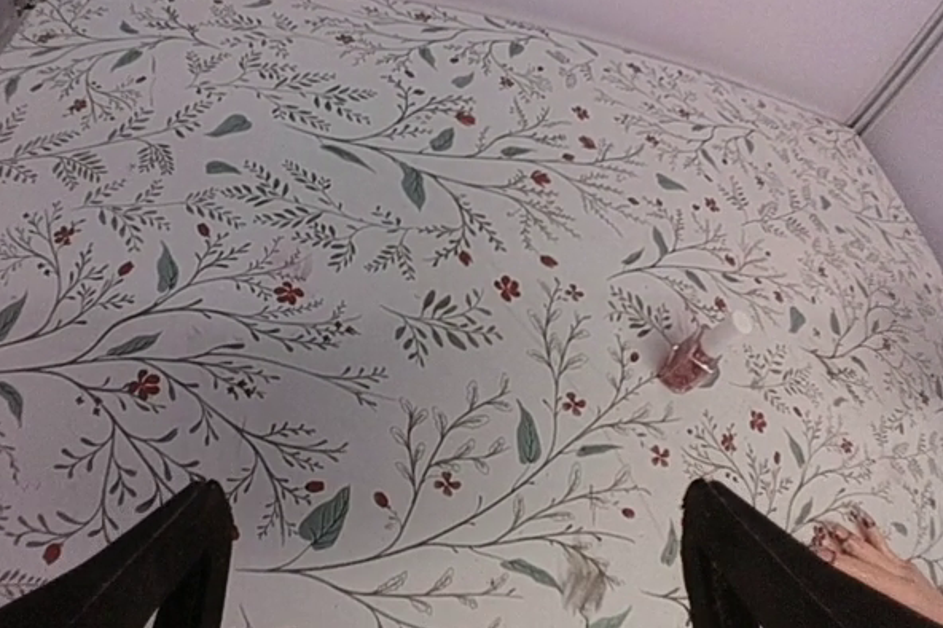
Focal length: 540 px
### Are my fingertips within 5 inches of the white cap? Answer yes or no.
no

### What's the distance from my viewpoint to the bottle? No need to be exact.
~12 inches

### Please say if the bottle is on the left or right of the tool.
right

